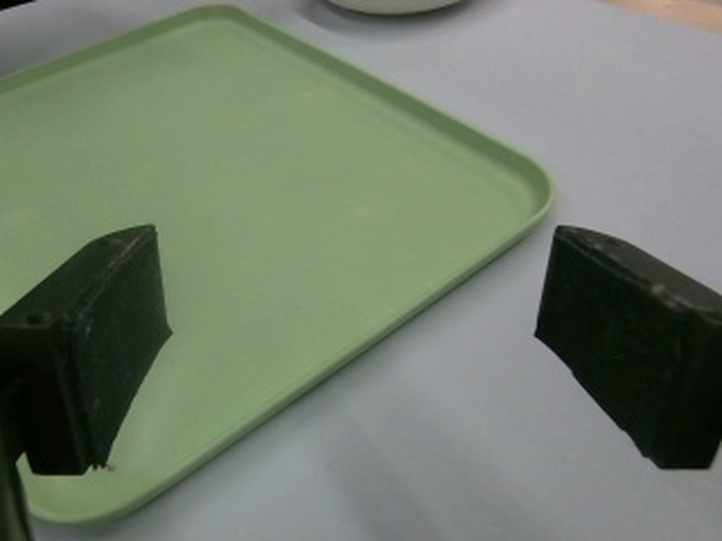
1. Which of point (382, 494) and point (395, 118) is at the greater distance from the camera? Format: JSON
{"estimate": "point (395, 118)"}
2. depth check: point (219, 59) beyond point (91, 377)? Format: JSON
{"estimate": true}
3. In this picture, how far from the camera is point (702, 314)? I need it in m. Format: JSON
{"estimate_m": 0.072}
